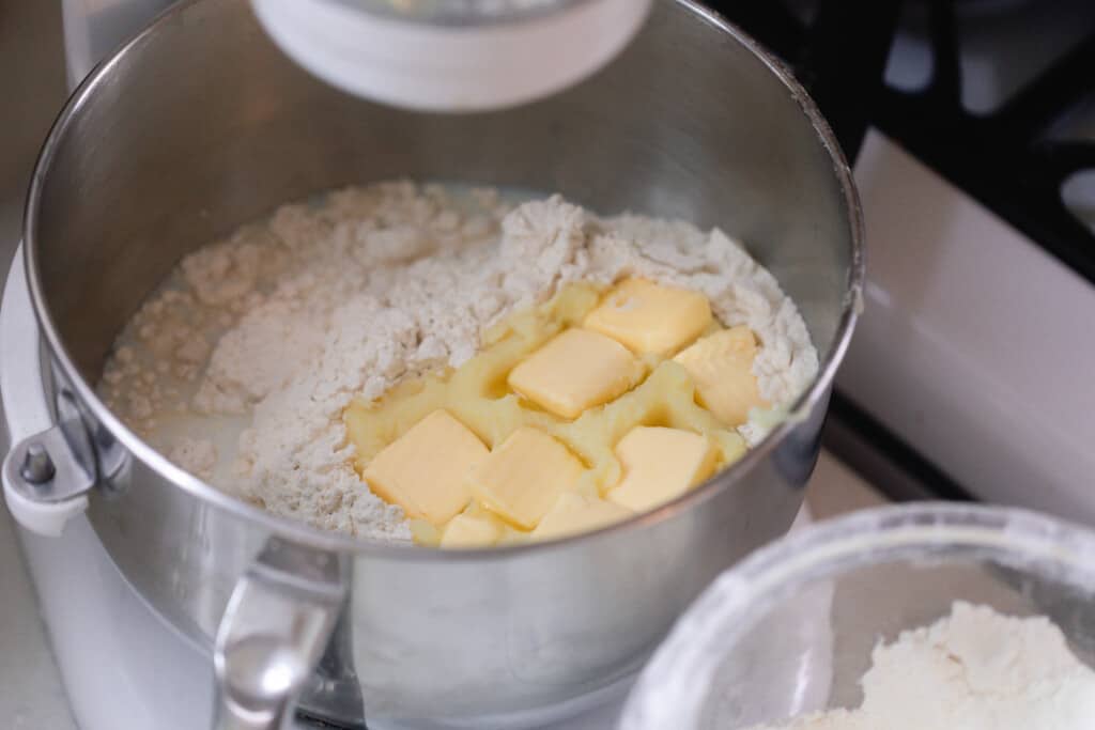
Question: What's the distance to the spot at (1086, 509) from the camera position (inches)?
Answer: 24.2

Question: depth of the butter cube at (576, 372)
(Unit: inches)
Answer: 22.2

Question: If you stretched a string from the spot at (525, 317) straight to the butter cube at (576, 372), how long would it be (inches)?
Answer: 1.1

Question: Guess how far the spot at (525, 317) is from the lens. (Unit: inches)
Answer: 22.9

